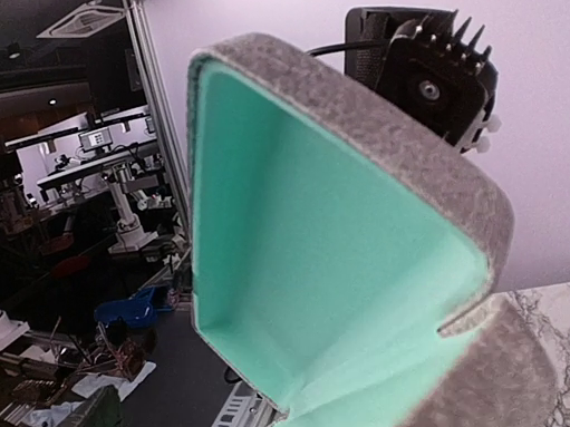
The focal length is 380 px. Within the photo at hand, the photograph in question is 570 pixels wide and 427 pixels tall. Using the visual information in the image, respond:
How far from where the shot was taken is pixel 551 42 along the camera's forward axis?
1.727ft

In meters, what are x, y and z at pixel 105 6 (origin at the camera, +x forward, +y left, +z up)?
(3.274, 1.820, 2.154)

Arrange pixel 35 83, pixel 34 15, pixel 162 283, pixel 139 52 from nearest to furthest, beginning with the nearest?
pixel 139 52 < pixel 162 283 < pixel 34 15 < pixel 35 83

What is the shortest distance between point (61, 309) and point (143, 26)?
2.629 m

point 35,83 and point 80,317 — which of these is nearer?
point 80,317

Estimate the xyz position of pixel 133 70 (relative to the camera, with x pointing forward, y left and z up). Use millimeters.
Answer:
(863, 374, 358)

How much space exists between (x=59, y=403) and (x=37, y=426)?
0.074 m

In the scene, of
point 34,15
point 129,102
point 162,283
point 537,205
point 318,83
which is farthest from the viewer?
point 34,15

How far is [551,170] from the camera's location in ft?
1.962

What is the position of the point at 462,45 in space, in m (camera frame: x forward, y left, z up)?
(0.103, -0.056, 0.052)

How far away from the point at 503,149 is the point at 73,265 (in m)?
2.780

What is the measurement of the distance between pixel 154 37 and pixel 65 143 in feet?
12.370

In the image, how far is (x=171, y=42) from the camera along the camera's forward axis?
710 mm

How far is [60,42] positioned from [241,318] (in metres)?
5.160

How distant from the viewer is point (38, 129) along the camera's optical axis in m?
3.854

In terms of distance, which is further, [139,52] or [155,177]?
[155,177]

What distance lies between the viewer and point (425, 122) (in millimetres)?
129

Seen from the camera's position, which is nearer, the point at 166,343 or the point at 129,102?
the point at 166,343

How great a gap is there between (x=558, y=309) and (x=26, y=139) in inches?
173.89

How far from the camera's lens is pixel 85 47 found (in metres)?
0.826

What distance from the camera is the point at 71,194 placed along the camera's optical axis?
353.2cm

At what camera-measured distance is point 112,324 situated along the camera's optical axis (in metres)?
0.727

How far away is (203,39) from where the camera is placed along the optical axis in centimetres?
69.2
